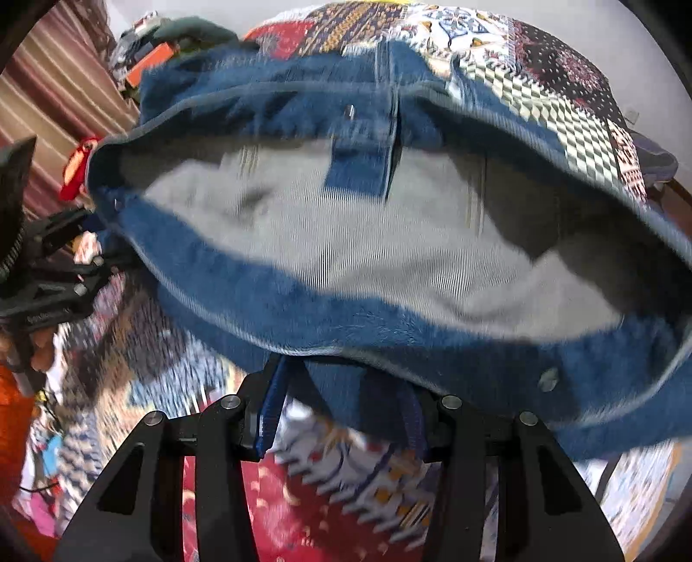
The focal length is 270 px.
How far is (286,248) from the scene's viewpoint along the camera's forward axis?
0.474ft

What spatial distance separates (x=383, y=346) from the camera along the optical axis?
10.7cm

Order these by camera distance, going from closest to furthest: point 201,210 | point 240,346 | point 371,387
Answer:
point 371,387, point 240,346, point 201,210

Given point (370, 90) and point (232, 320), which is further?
point (370, 90)

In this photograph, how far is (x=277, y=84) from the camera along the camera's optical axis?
0.512 feet

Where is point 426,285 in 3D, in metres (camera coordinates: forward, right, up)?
(0.125, 0.043, 0.001)

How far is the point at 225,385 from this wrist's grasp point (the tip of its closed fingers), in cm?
7.6

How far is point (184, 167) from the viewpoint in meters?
0.179

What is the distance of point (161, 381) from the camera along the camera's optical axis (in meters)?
0.157

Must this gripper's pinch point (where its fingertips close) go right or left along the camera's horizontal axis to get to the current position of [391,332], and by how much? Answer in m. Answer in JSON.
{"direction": "right", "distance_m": 0.022}

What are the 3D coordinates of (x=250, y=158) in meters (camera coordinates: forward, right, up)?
(0.174, -0.065, 0.095)

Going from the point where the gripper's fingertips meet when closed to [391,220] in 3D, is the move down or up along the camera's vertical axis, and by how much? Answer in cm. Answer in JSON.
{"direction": "up", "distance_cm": 7.3}

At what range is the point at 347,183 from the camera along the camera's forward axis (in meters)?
0.156

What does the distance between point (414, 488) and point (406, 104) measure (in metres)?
0.221

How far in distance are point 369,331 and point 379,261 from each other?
0.036 metres

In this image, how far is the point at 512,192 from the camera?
132 millimetres

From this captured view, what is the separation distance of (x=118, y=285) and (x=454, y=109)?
0.345m

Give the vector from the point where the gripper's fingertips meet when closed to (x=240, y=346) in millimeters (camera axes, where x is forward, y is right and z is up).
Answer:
(10, -55, 3)

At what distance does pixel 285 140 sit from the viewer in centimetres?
17.0

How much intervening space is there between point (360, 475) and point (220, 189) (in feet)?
0.663

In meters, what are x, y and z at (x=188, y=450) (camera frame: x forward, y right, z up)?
(0.063, -0.047, -0.052)

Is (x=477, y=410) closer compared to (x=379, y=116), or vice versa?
(x=477, y=410)

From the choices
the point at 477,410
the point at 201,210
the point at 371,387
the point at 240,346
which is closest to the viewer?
the point at 477,410

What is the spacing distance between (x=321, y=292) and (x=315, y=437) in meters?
0.077

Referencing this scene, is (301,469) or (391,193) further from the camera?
(391,193)

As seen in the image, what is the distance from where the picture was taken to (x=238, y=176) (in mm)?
172

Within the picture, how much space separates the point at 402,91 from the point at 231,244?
14.8cm
